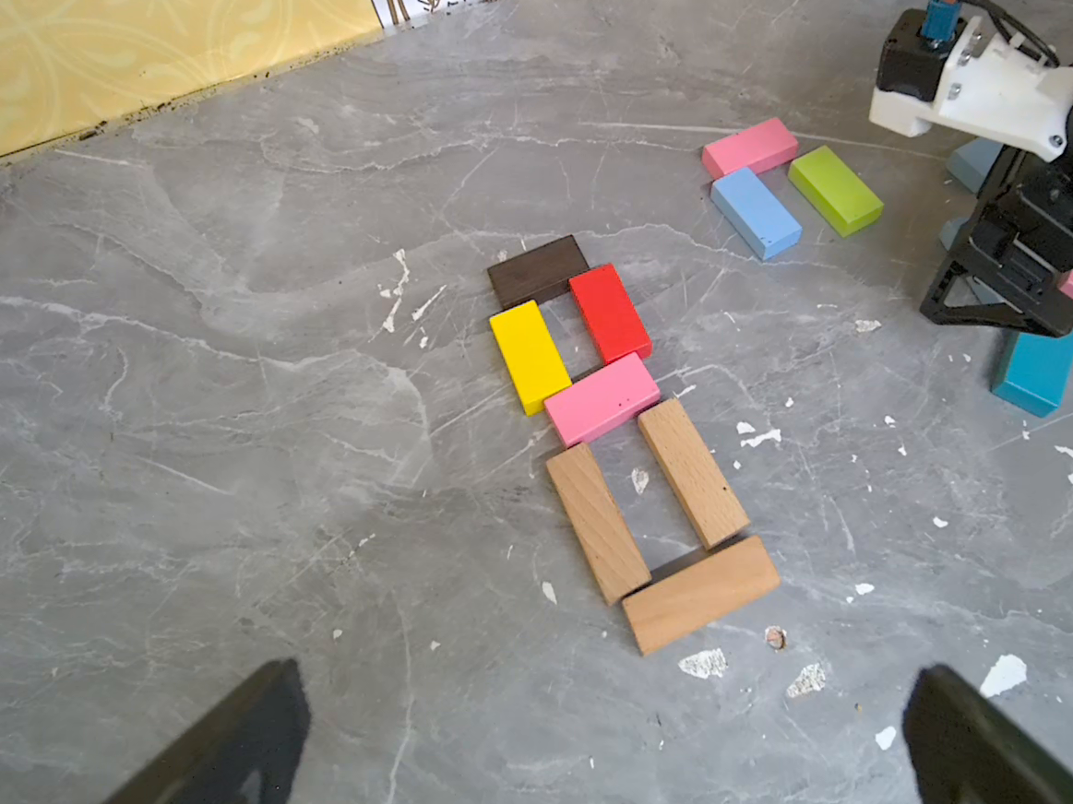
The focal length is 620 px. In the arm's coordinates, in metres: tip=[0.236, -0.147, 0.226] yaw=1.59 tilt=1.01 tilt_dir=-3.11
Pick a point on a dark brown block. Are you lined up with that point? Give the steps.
Dark brown block: at (536, 275)
Spot straight below the gripper: (608, 726)
Error right in the picture ≈ -0.041 m
Error up in the picture ≈ 0.229 m
Picture right, in the arm's axes = (cos(yaw), sin(yaw)) = (cos(1.59), sin(1.59)) = (-0.019, 1.000)
Picture up, in the arm's axes = (-sin(yaw), cos(yaw)) = (-1.000, -0.019)
Move = error right × picture right + error up × picture up = -0.041 × (-0.019, 1.000) + 0.229 × (-1.000, -0.019) = (-0.228, -0.045) m
New position = tip + move = (0.236, -0.147) + (-0.228, -0.045) = (0.008, -0.192) m
Length of the move = √((-0.228)² + (-0.045)²) = 0.232 m
Lined up (within 0.02 m)? 0.232 ≥ 0.02, so no
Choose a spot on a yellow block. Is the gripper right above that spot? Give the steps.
Yellow block: at (524, 339)
Spot straight below the gripper: (608, 726)
Error right in the picture ≈ -0.045 m
Error up in the picture ≈ 0.185 m
Picture right, in the arm's axes = (cos(yaw), sin(yaw)) = (cos(1.59), sin(1.59)) = (-0.019, 1.000)
Picture up, in the arm's axes = (-sin(yaw), cos(yaw)) = (-1.000, -0.019)
Move = error right × picture right + error up × picture up = -0.045 × (-0.019, 1.000) + 0.185 × (-1.000, -0.019) = (-0.184, -0.049) m
New position = tip + move = (0.236, -0.147) + (-0.184, -0.049) = (0.052, -0.196) m
Length of the move = √((-0.184)² + (-0.049)²) = 0.190 m
Lined up (within 0.02 m)? 0.190 ≥ 0.02, so no
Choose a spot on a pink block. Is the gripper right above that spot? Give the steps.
Pink block: at (757, 147)
Spot straight below the gripper: (608, 726)
Error right in the picture ≈ 0.109 m
Error up in the picture ≈ 0.324 m
Picture right, in the arm's axes = (cos(yaw), sin(yaw)) = (cos(1.59), sin(1.59)) = (-0.019, 1.000)
Picture up, in the arm's axes = (-sin(yaw), cos(yaw)) = (-1.000, -0.019)
Move = error right × picture right + error up × picture up = 0.109 × (-0.019, 1.000) + 0.324 × (-1.000, -0.019) = (-0.326, 0.103) m
New position = tip + move = (0.236, -0.147) + (-0.326, 0.103) = (-0.090, -0.044) m
Length of the move = √((-0.326)² + 0.103²) = 0.342 m
Lined up (within 0.02 m)? 0.342 ≥ 0.02, so no
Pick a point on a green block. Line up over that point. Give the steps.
Green block: at (831, 186)
Spot straight below the gripper: (608, 726)
Error right in the picture ≈ 0.154 m
Error up in the picture ≈ 0.290 m
Picture right, in the arm's axes = (cos(yaw), sin(yaw)) = (cos(1.59), sin(1.59)) = (-0.019, 1.000)
Picture up, in the arm's axes = (-sin(yaw), cos(yaw)) = (-1.000, -0.019)
Move = error right × picture right + error up × picture up = 0.154 × (-0.019, 1.000) + 0.290 × (-1.000, -0.019) = (-0.293, 0.148) m
New position = tip + move = (0.236, -0.147) + (-0.293, 0.148) = (-0.057, 0.001) m
Length of the move = √((-0.293)² + 0.148²) = 0.328 m
Lined up to begin with (within 0.02 m)? 0.328 ≥ 0.02, so no
